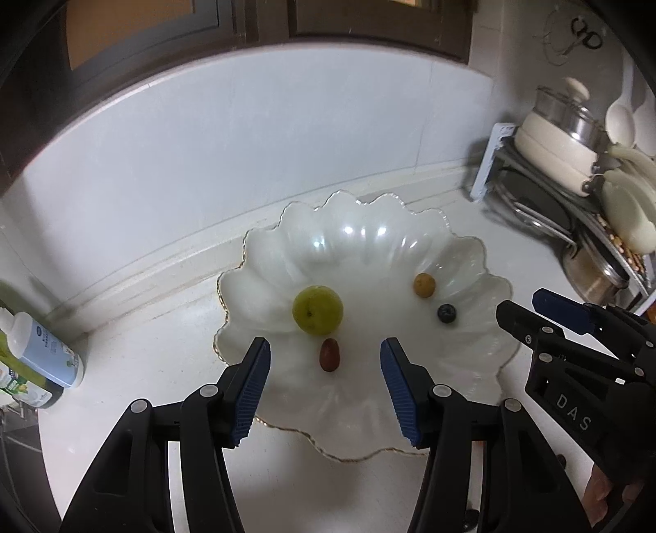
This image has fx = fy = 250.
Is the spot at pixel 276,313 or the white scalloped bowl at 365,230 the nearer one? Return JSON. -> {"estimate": "spot at pixel 276,313"}
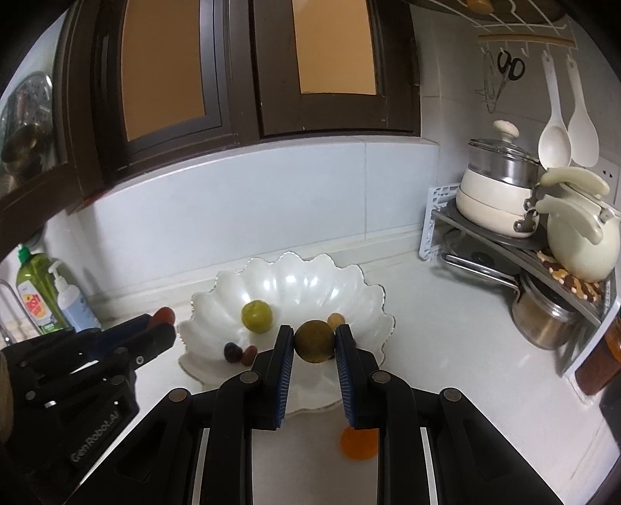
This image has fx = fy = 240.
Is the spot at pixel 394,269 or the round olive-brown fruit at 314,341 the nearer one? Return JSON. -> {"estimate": "round olive-brown fruit at 314,341"}
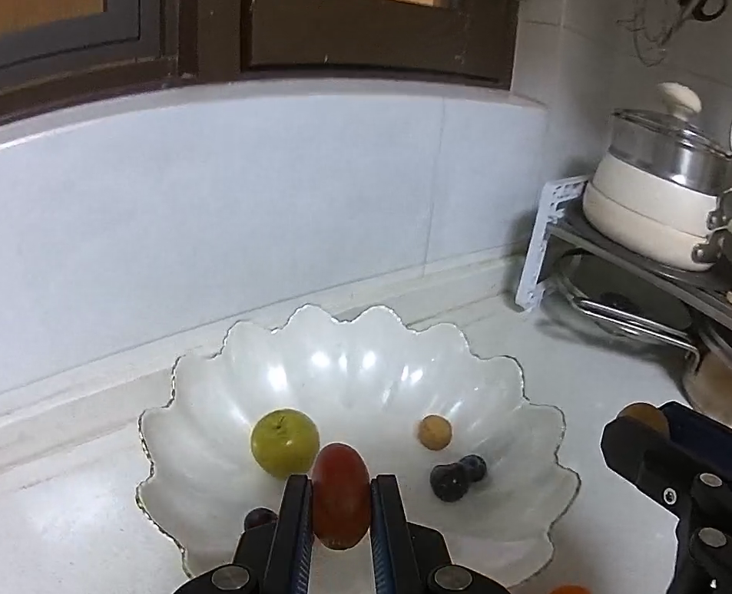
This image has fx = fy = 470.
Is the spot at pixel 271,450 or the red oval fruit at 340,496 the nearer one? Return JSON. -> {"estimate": "red oval fruit at 340,496"}
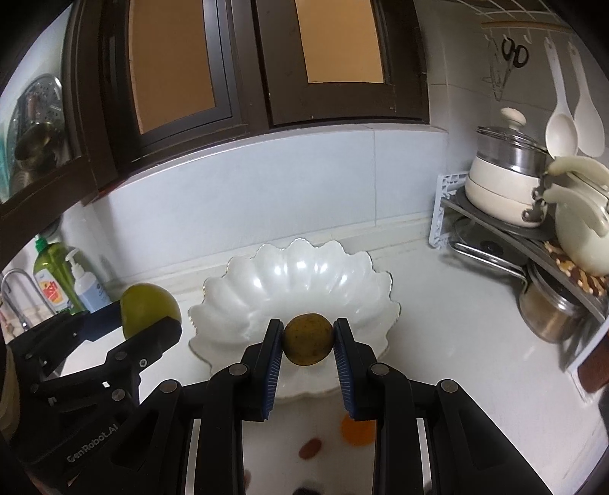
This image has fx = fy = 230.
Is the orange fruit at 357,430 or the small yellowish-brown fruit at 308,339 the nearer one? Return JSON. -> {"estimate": "small yellowish-brown fruit"}
